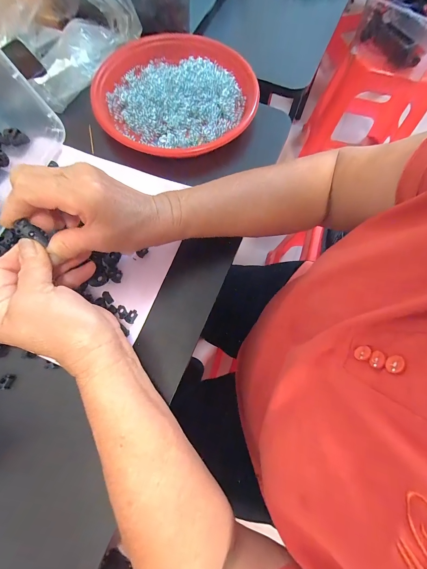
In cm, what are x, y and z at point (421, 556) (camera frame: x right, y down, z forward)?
(9.8, 12.8, 11.7)

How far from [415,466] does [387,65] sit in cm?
123.8

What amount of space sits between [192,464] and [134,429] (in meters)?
0.069

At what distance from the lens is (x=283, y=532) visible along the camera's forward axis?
19.4cm

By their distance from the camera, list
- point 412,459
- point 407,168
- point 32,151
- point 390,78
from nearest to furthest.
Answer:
point 412,459 → point 407,168 → point 32,151 → point 390,78

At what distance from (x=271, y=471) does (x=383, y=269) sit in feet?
0.648

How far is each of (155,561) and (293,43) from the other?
104.6cm

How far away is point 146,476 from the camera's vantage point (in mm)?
189

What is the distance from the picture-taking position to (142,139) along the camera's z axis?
35.9cm

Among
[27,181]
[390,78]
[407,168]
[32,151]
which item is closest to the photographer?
[27,181]

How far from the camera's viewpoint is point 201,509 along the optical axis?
202 mm

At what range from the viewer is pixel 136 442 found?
192 millimetres

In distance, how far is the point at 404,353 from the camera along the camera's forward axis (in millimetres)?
164

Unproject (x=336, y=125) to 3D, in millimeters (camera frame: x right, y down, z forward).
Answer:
(612, -795, 1241)

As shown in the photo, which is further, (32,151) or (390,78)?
(390,78)

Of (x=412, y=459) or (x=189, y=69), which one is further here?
(x=189, y=69)

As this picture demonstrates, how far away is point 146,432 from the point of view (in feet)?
0.643

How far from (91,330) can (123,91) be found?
378mm

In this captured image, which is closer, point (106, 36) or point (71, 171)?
point (71, 171)

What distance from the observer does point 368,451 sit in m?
0.152

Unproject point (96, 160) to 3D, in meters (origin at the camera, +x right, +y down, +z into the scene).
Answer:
(-0.163, -0.173, 0.346)

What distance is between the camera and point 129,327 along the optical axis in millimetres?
280

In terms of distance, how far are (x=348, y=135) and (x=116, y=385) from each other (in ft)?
5.203
